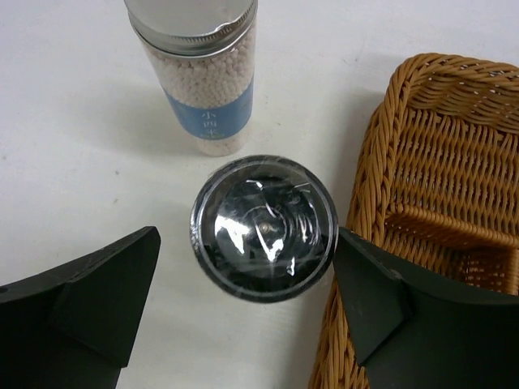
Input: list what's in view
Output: jar with blue band, round dark-topped container, wicker basket, black gripper fingers
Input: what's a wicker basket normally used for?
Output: holding or carrying small items
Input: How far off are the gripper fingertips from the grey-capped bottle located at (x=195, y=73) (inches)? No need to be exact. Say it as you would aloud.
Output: three inches
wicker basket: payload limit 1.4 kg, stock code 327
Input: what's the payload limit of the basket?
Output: The basket's payload limit is 1.4 kg.
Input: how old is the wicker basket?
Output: can't tell from the photo
